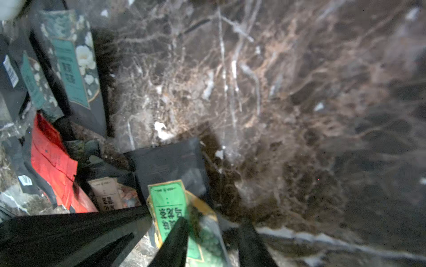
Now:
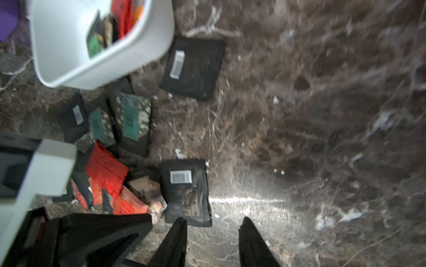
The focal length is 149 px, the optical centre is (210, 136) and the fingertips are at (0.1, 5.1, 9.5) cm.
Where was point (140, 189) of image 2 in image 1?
[105, 196]
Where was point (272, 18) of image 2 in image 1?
out of view
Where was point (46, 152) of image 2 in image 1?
out of view
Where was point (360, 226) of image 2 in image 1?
out of view
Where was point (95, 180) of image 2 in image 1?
[41, 175]
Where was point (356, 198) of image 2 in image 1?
out of view
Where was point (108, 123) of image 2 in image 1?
[43, 79]
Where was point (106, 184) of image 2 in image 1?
[54, 183]
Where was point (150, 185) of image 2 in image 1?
[120, 192]
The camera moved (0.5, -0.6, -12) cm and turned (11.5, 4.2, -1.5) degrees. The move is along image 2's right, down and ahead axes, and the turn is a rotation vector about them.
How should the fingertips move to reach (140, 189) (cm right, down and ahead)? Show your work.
In image 1: (105, 196)
Lens distortion: small
With the camera's turn undone = (105, 196) rotated by (-11.5, -4.2, 1.5) degrees = (72, 236)
Shift in x = 72 - 140 = -68 px
Pixels from centre = 72 - 210 = -138 px
Depth = (focal length * move right - pixels from centre * move ahead) / shift = (149 * 0.5 - (-138) * (-12)) / (-68) = (74.5 - 1656) / (-68) = -1581.5 / (-68) = 23.3 cm
Right of the camera: about -11.1 cm
Down from the camera: about 7.8 cm
Offset = (right, down, depth) - fingertips = (-11.1, 7.8, 23.3) - (0.1, 5.1, 9.5) = (-11.2, 2.7, 13.8) cm
Would closing now pinch that exact spot? no
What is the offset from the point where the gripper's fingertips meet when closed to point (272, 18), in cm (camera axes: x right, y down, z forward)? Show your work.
In image 1: out of view, so can't triangulate
Depth by eye: about 17.6 cm
Right of the camera: about 7.2 cm
Down from the camera: about -12.9 cm
Offset = (right, down, depth) - fingertips = (7.2, -12.9, 17.6) - (0.1, 5.1, 9.5) = (7.1, -18.0, 8.1) cm
Would closing now pinch that exact spot? no
